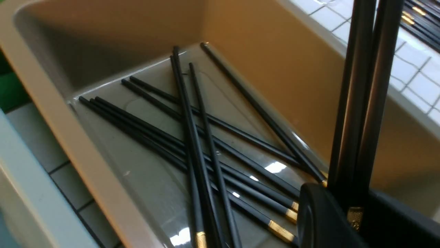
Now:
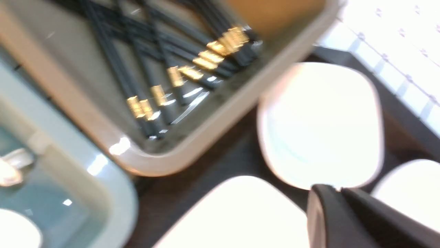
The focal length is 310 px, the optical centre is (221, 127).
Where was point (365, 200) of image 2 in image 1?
on the gripper
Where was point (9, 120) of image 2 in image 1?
out of view
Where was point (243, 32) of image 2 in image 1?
hidden
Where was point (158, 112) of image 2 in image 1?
out of view
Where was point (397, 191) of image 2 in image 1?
out of view
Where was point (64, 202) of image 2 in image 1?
out of view
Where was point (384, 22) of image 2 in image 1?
out of view
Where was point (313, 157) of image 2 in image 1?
out of view
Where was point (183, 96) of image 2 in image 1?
out of view
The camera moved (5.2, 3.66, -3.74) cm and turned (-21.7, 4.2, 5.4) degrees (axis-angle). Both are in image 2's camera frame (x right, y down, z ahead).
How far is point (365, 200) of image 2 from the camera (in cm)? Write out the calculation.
Match in image 1: it moves with the camera, so can't triangulate
Estimated depth ≈ 10.0 cm
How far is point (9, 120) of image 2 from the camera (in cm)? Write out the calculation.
Match in image 1: out of view, so can't triangulate
Estimated depth ≈ 23.0 cm
